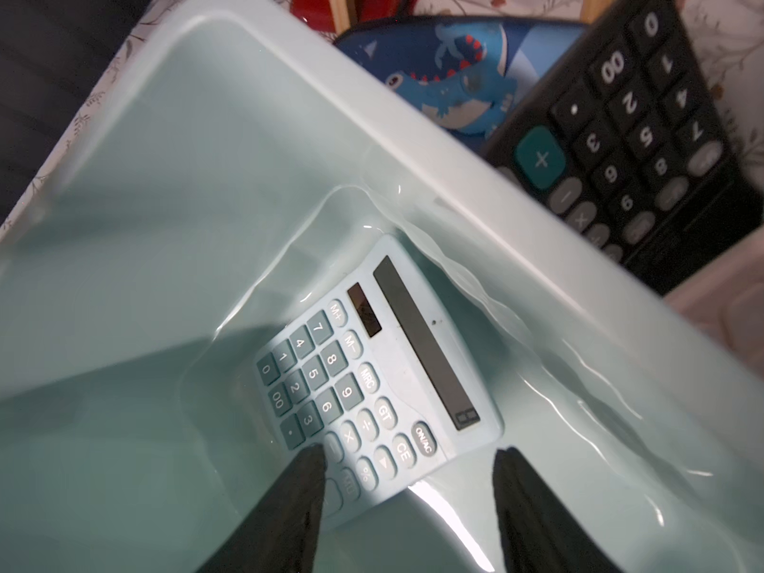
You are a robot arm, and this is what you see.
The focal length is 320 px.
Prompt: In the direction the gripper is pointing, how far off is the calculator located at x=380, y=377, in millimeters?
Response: 83 mm

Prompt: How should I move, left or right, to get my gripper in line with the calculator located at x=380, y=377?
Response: left

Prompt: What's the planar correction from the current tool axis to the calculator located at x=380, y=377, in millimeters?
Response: left by 20 mm, down by 45 mm

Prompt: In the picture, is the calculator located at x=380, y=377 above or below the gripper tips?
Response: above

